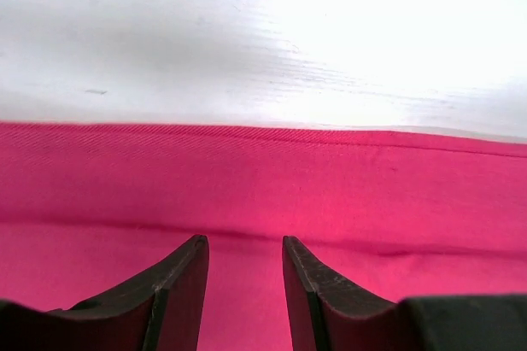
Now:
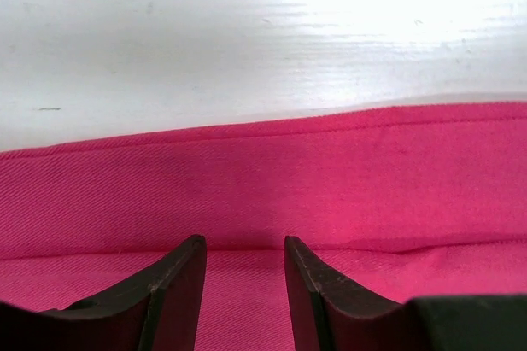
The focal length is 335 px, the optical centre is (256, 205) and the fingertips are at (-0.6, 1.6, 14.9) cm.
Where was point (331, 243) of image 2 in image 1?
[326, 240]
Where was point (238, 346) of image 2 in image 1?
[232, 328]
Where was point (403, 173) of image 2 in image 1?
[392, 187]
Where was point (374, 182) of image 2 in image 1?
[367, 191]
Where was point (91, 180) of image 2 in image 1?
[124, 159]
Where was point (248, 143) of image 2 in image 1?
[266, 145]
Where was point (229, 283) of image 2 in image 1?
[228, 267]
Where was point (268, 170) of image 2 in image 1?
[279, 170]
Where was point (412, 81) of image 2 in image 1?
[406, 113]
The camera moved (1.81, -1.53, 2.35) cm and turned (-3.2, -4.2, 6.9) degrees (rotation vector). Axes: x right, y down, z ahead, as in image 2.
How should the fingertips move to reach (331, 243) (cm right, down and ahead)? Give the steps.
Match in image 1: (326, 240)
Lens distortion: small
With the camera's turn undone = (326, 240) rotated by (3.2, 4.2, -6.9) degrees = (354, 211)
Shift in y = 211 - 243 = -32 px
Pixels from centre = 211 - 205 = 6 px
Depth = (focal length · move down - pixels from centre · move ahead) / shift = (335 · (-1.53) - 6 · 2.35) / (-32) = (-512.55 - 14.1) / (-32) = -526.65 / (-32) = 16.5 cm
Right of the camera = (x - centre x) · depth / focal length = (331 - 256) · 16.5 / 335 = 3.7 cm
Down from the camera = (y - centre y) · depth / focal length = (243 - 205) · 16.5 / 335 = 1.9 cm
Offset = (right, down, depth) - fingertips = (3.7, 1.9, 16.5) - (-0.6, 1.6, 14.9) = (4.3, 0.3, 1.6) cm
Between the fingers? maybe
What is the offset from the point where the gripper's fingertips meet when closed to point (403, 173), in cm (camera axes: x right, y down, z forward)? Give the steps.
Match in image 1: (392, 187)
Lens distortion: small
With the camera's turn undone = (392, 187) rotated by (3.2, 4.2, -6.9) degrees = (418, 149)
Shift in y = 149 - 173 = -24 px
Pixels from centre = 149 - 205 = -56 px
Depth = (focal length · move down - pixels from centre · move ahead) / shift = (335 · (-1.53) - (-56) · 2.35) / (-24) = (-512.55 - (-131.6)) / (-24) = -380.95 / (-24) = 15.9 cm
Right of the camera = (x - centre x) · depth / focal length = (403 - 256) · 15.9 / 335 = 7.0 cm
Down from the camera = (y - centre y) · depth / focal length = (173 - 205) · 15.9 / 335 = -1.5 cm
Offset = (right, down, depth) - fingertips = (7.0, -1.5, 15.9) - (-0.6, 1.6, 14.9) = (7.6, -3.1, 1.0) cm
Between the fingers? no
